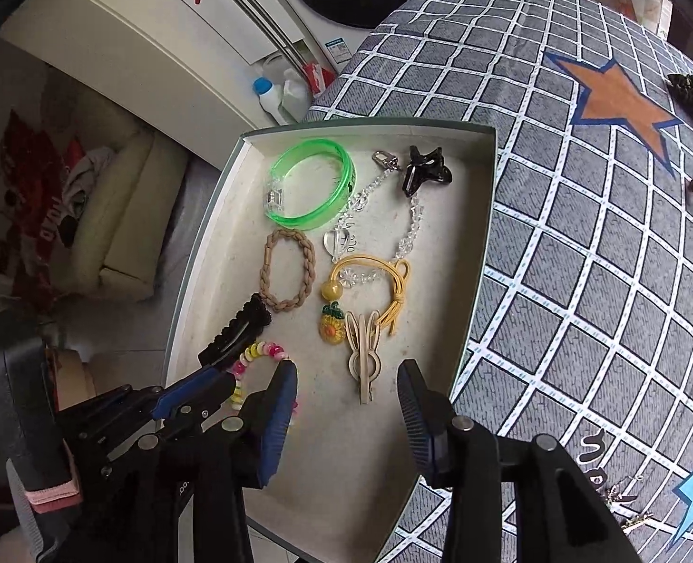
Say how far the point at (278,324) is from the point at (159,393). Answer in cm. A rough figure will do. Somewhere around 10 centimetres.
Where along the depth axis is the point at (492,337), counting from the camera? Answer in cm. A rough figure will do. That's 15 centimetres.
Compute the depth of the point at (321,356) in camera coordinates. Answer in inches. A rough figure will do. Depth: 7 inches.
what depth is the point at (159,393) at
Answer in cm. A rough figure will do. Looks like 15 centimetres.
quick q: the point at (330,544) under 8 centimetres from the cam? no
